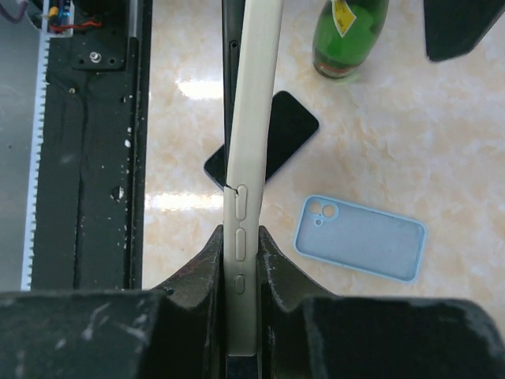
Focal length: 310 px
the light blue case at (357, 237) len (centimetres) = 15.3
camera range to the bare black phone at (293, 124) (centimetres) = 38.8
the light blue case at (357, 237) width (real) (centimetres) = 7.4
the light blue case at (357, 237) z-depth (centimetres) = 37.5
